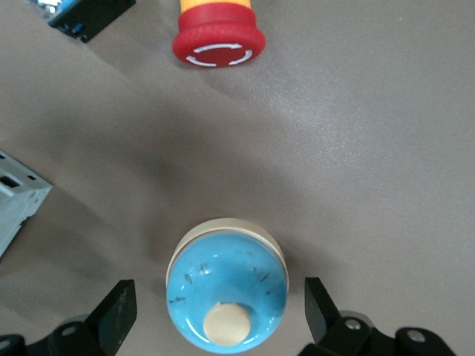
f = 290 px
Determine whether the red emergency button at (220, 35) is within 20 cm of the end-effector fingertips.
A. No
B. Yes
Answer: B. Yes
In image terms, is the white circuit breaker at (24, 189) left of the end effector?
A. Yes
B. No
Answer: A. Yes
